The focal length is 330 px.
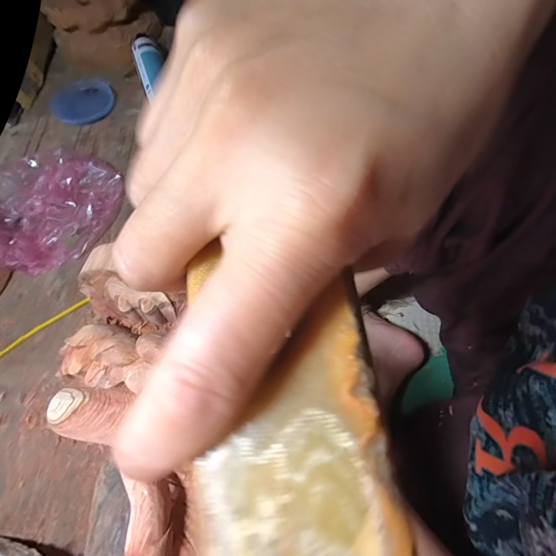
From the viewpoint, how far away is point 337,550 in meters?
0.054

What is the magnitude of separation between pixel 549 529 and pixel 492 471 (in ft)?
0.264

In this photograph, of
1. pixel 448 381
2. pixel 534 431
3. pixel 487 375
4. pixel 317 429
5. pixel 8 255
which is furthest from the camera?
pixel 8 255

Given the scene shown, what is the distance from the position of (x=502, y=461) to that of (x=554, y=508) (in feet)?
0.239

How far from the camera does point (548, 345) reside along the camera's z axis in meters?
0.241

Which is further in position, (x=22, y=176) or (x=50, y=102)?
(x=50, y=102)

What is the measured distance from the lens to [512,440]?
252 mm

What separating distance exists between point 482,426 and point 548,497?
8.4cm

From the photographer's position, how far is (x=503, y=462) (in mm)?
256

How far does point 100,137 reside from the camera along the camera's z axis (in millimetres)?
717

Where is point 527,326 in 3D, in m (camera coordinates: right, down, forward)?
(0.198, 0.038, 0.261)

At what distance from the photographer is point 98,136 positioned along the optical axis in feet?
2.351

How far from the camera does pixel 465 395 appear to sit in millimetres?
365

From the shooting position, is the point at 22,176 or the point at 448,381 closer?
the point at 448,381

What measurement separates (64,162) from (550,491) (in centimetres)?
76.8

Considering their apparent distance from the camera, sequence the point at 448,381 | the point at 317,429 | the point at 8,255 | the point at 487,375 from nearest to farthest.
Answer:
1. the point at 317,429
2. the point at 487,375
3. the point at 448,381
4. the point at 8,255

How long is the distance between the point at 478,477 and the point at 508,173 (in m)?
0.247

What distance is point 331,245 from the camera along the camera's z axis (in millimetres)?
67

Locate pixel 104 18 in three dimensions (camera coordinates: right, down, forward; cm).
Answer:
(-39.3, -58.8, 74.5)

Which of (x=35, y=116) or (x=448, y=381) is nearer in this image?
(x=448, y=381)

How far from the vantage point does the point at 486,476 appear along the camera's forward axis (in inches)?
10.62

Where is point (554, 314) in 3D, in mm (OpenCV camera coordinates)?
(199, 26, 237)

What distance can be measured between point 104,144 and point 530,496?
842mm
